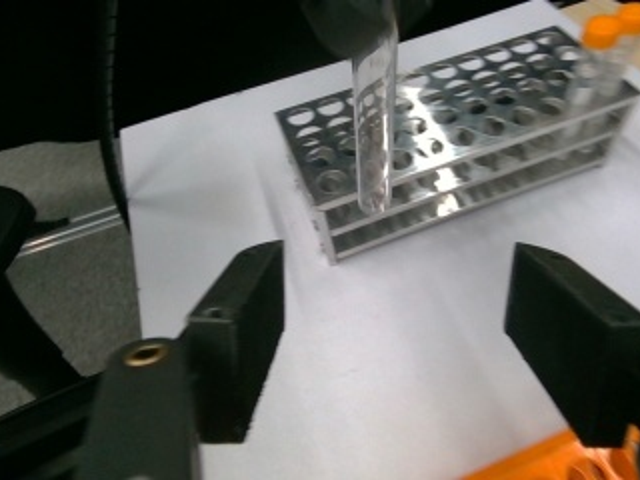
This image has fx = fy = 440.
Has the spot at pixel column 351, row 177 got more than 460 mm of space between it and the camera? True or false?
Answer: False
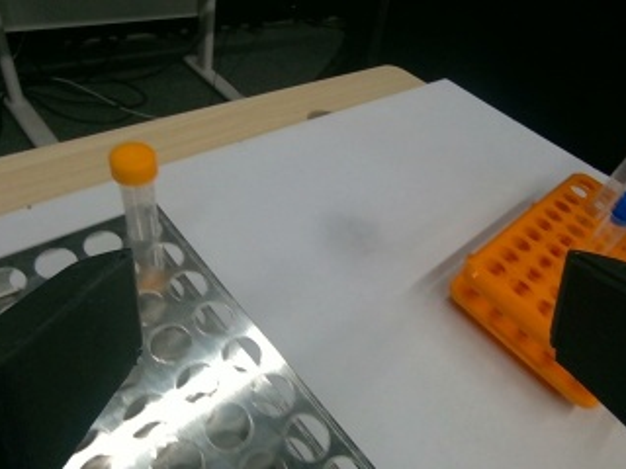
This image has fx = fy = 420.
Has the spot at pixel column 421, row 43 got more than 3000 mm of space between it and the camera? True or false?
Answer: False
